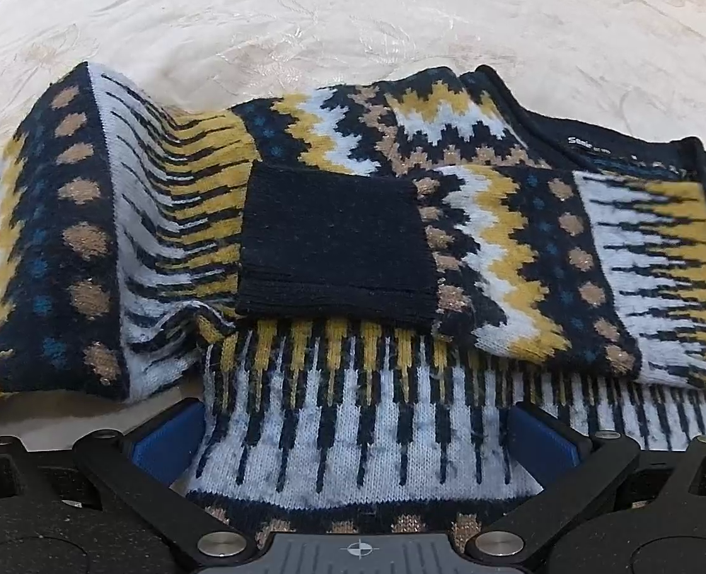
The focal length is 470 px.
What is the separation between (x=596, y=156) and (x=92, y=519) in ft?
0.831

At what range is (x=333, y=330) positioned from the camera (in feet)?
0.449

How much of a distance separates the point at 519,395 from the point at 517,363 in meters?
0.011

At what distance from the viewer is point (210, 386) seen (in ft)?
0.416

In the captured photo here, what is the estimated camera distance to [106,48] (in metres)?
0.209

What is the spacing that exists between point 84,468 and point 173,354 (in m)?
0.050

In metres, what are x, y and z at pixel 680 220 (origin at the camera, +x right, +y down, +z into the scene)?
(0.157, -0.033, 0.186)

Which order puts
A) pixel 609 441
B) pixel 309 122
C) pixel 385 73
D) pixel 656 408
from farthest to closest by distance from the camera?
pixel 385 73
pixel 309 122
pixel 656 408
pixel 609 441

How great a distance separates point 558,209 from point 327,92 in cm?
11.0

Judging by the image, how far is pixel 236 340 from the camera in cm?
13.2

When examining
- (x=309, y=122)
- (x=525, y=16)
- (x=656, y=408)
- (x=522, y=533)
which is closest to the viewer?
(x=522, y=533)

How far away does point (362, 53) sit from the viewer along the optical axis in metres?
0.231

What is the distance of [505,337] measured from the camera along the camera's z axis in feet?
0.443

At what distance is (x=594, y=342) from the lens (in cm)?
13.8

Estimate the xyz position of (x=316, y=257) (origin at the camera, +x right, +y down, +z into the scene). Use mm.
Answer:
(-11, -9, 142)

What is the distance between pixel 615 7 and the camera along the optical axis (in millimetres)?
479

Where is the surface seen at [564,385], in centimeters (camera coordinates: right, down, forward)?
(6.7, 3.1, 13.7)

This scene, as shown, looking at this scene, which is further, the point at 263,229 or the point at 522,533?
the point at 263,229

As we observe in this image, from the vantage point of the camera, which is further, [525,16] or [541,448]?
[525,16]

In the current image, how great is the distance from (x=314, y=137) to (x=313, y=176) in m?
0.025

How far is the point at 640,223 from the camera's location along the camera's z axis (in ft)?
0.591

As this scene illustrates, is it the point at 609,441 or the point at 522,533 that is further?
the point at 609,441
